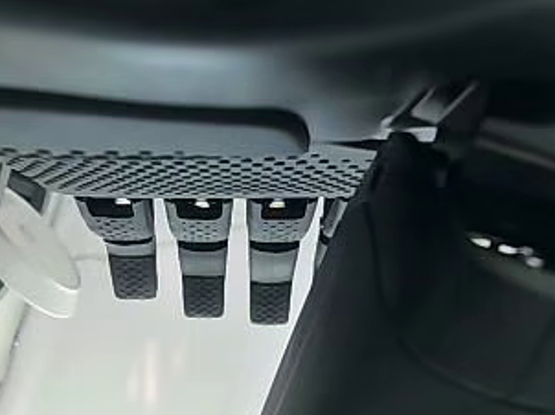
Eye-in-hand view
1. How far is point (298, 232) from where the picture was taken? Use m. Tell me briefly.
Estimated at 0.15 m.
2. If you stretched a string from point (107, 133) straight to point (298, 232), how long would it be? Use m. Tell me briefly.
I'd say 0.09 m.
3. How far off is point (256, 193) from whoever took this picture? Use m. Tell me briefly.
Estimated at 0.11 m.
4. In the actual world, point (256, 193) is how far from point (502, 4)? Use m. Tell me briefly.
The distance is about 0.06 m.
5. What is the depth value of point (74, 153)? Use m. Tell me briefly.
Roughly 0.08 m.
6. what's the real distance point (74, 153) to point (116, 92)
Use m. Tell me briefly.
It comes to 0.02 m.
